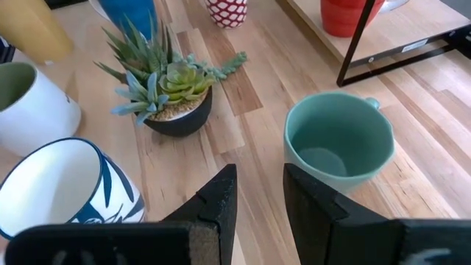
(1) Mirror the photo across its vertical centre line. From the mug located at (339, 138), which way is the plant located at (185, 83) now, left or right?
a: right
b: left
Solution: a
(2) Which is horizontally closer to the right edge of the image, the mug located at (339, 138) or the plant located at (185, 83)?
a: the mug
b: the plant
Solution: a
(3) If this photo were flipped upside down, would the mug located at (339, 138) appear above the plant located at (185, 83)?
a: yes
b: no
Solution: a
